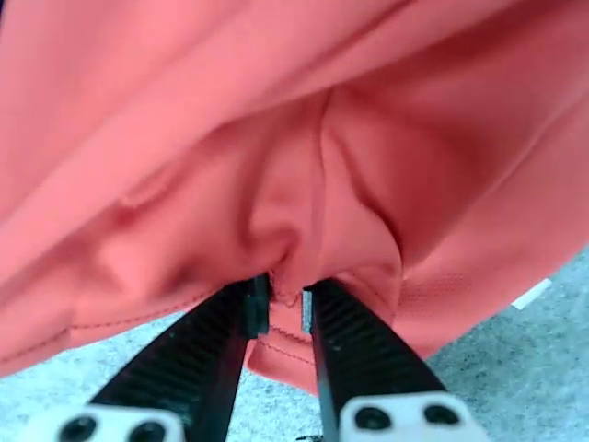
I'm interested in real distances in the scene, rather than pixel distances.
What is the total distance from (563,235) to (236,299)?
0.329ft

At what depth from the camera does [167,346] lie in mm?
95

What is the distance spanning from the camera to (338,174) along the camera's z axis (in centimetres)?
12.0

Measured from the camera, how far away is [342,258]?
12.7 cm

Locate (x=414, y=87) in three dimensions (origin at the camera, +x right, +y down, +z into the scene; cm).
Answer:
(3.5, -3.4, 11.2)

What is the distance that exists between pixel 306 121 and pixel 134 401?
0.079 metres

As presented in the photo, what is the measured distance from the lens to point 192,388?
0.083 m

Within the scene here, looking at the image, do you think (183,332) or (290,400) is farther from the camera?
(290,400)

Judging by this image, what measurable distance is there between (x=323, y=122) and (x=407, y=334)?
7.5 centimetres

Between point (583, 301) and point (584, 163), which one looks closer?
point (584, 163)

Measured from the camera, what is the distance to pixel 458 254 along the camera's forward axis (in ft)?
0.428

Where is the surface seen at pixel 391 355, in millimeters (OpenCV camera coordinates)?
(24, 31, 91)

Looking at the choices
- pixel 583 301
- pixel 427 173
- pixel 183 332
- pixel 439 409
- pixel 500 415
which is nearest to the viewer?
pixel 439 409

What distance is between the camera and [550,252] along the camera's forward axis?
0.129 metres

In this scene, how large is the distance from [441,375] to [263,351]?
0.245 feet

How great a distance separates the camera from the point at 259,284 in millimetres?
123

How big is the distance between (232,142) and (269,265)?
4.0 cm

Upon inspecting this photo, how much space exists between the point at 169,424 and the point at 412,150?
3.57 inches

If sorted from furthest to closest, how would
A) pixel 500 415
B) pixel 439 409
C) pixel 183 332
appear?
pixel 500 415, pixel 183 332, pixel 439 409

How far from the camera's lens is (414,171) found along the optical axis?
0.120 metres

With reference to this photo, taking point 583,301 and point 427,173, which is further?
point 583,301

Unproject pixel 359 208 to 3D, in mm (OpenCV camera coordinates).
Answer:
(22, -2, 122)

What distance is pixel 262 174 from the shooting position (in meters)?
0.120
